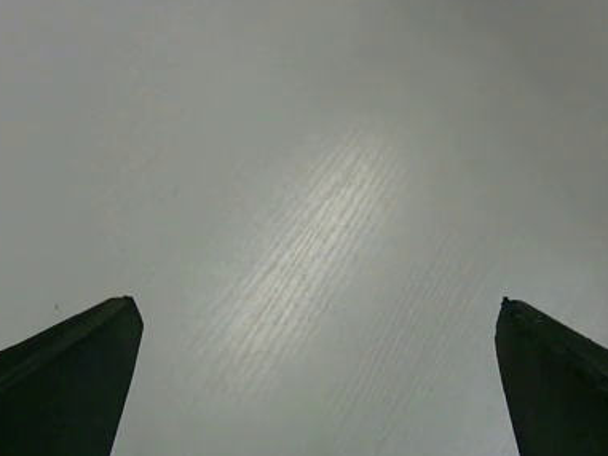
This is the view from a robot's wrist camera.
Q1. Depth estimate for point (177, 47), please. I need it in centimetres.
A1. 43.7

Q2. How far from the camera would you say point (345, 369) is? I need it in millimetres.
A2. 382

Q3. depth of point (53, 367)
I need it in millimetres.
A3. 109

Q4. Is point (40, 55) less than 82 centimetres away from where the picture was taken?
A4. Yes

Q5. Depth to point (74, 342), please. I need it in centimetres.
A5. 11.8

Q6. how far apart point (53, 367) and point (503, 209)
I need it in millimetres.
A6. 375

